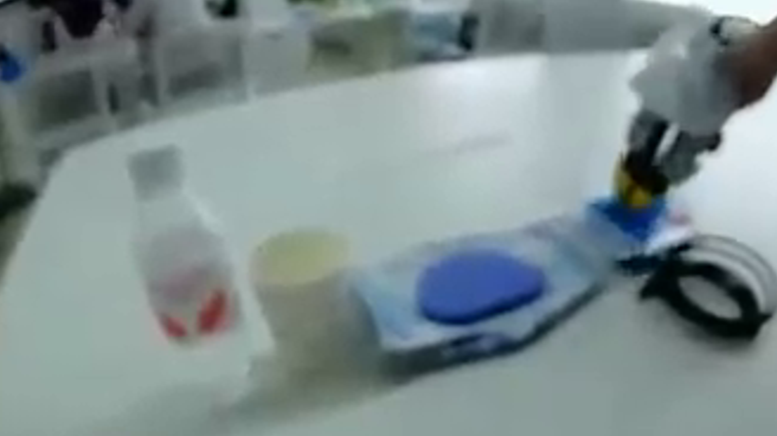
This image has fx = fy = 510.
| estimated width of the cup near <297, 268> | 0.058 metres |
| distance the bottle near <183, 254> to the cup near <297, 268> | 0.079 metres |
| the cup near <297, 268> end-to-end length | 0.100 metres |
